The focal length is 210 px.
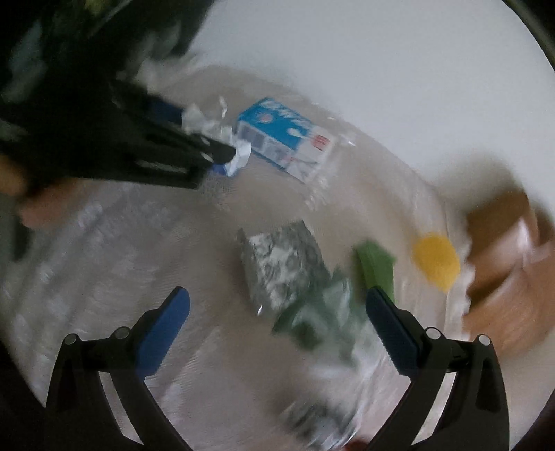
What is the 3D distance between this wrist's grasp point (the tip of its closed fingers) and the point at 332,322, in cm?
6.0

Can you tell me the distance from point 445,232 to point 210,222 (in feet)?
1.294

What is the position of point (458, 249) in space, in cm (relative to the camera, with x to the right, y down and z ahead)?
(34.3, 4.0, 29.3)

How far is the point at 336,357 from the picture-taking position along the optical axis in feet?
0.554

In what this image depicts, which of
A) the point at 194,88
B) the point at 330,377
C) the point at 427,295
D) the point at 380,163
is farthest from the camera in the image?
the point at 380,163

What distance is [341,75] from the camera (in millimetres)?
281

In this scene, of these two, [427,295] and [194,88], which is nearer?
[427,295]

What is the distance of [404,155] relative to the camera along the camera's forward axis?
0.343 meters

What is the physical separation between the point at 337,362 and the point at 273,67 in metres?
0.449

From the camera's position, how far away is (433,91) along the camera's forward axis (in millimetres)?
223

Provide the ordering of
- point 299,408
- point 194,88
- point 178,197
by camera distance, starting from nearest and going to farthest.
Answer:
1. point 299,408
2. point 178,197
3. point 194,88

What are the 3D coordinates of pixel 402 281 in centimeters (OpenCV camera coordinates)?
(15.7, 6.6, 23.0)

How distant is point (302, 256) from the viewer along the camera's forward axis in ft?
0.579

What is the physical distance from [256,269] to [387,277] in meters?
0.136

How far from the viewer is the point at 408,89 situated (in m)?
0.246

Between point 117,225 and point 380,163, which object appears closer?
point 117,225

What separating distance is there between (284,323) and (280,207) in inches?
4.58

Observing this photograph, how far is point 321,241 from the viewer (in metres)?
0.218

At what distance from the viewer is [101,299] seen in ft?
0.427

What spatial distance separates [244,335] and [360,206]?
0.203 metres

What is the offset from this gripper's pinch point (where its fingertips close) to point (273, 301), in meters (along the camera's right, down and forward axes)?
(-0.003, 0.018, 0.023)

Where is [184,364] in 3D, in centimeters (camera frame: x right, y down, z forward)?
(-7.3, 10.8, 13.3)

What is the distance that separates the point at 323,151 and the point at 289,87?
21.0 centimetres

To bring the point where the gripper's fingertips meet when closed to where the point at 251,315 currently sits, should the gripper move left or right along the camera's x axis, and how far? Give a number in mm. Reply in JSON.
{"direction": "left", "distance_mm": 22}

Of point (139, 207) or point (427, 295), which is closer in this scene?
point (139, 207)

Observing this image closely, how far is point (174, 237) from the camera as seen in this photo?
17.5 centimetres

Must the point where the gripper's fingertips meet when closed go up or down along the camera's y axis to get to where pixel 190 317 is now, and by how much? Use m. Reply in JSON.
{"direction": "down", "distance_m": 0.035}
